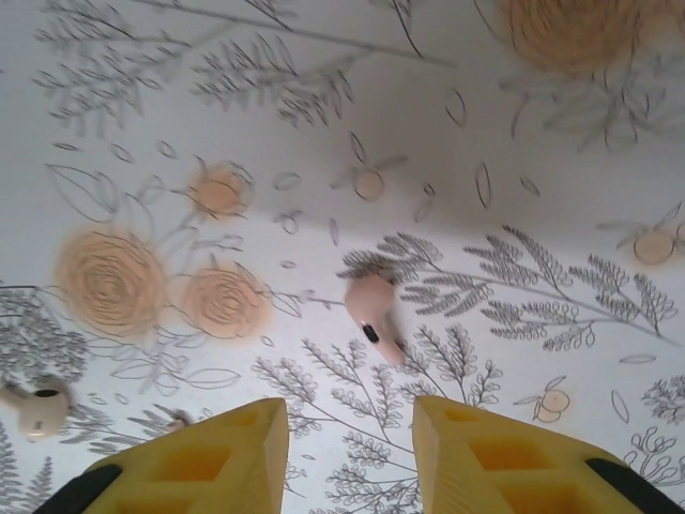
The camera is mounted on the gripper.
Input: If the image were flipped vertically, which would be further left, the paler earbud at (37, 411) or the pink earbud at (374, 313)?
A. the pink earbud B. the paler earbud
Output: B
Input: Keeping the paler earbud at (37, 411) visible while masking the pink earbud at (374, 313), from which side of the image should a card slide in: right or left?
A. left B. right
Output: B
